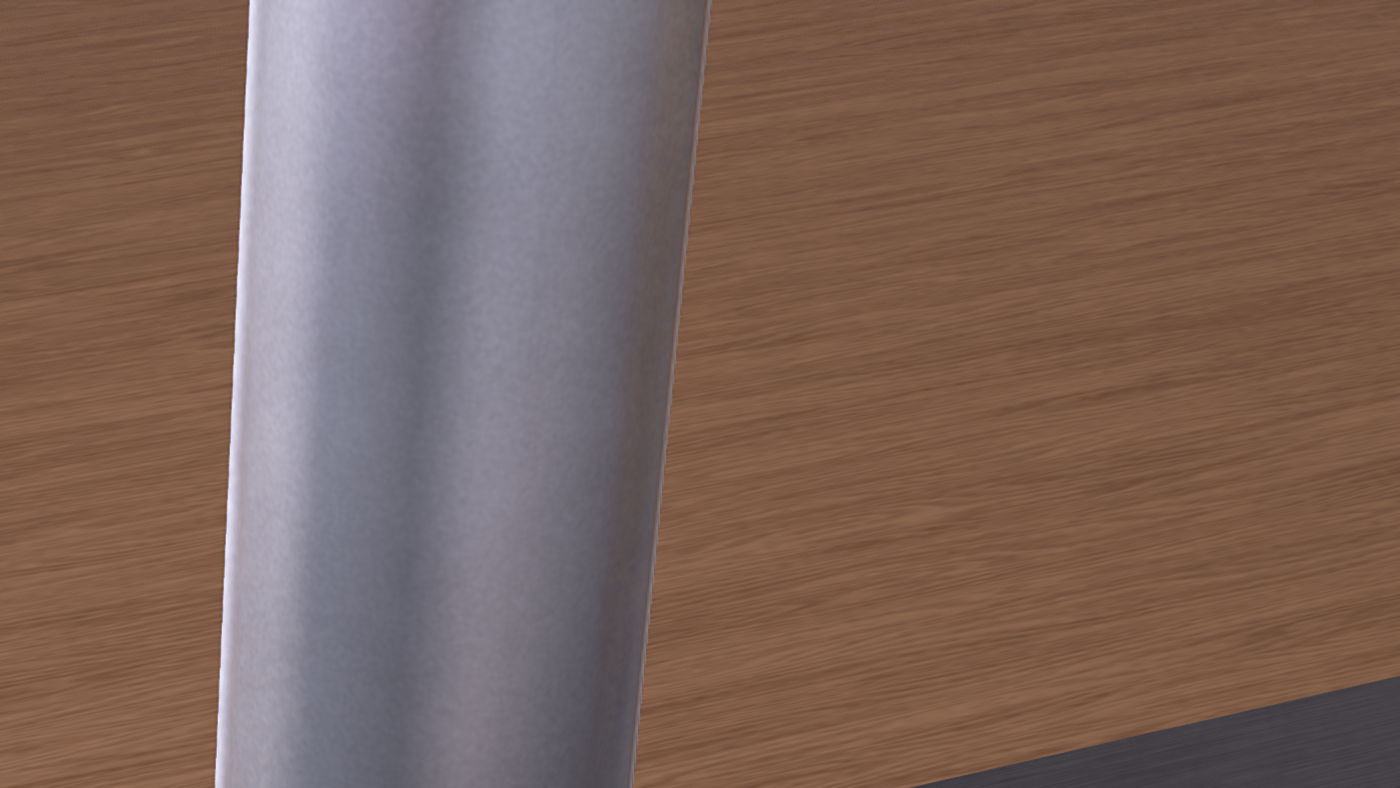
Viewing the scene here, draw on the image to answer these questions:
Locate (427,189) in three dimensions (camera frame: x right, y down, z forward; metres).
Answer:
(-0.027, -0.020, 0.260)

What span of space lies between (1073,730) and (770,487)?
1.484 feet

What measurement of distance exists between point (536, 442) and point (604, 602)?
2.3 centimetres

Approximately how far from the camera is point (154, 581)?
224.6 cm

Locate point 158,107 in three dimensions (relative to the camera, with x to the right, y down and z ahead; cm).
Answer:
(-67.9, -35.9, 326.4)

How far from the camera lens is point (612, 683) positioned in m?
0.29

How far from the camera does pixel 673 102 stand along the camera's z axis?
271 mm

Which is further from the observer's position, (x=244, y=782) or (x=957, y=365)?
(x=957, y=365)

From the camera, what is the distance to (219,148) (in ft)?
10.29

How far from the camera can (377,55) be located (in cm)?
25.8

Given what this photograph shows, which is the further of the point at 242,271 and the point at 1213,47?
the point at 1213,47

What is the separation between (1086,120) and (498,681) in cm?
291.7

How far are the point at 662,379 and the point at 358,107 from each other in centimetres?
4.7

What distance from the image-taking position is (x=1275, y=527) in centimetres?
227.0

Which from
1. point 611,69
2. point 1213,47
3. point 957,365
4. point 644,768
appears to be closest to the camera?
point 611,69

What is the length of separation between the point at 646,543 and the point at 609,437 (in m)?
0.02

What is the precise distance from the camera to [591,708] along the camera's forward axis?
0.944 feet

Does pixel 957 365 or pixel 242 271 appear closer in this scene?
pixel 242 271

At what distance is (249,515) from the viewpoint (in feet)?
0.93

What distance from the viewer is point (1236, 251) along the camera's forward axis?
2784 millimetres

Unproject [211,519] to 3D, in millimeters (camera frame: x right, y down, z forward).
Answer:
(-439, 113, 2338)

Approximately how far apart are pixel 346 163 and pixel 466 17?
0.066 feet

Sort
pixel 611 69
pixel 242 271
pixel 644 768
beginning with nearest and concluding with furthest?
pixel 611 69 → pixel 242 271 → pixel 644 768
